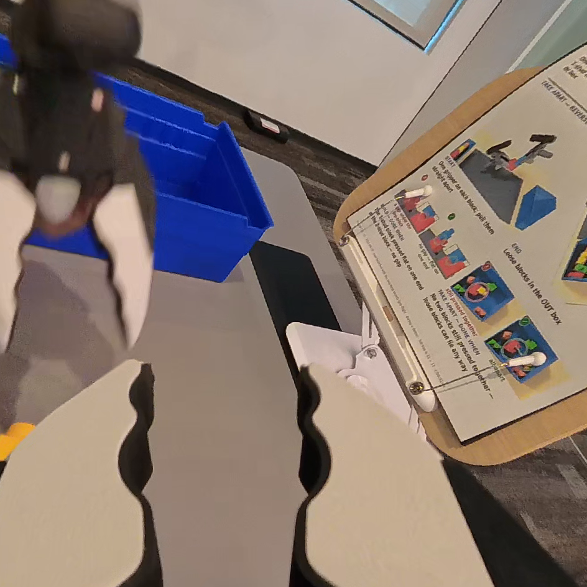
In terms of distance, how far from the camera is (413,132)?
3765 millimetres

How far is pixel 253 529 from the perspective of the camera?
39.6cm

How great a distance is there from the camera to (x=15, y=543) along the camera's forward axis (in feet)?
0.21

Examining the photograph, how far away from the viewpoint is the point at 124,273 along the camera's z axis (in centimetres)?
29.4

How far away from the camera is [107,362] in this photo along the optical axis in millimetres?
443

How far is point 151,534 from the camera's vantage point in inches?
2.79

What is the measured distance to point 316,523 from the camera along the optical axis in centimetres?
7.5

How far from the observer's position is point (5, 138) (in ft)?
0.87

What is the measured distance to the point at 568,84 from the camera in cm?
51.6
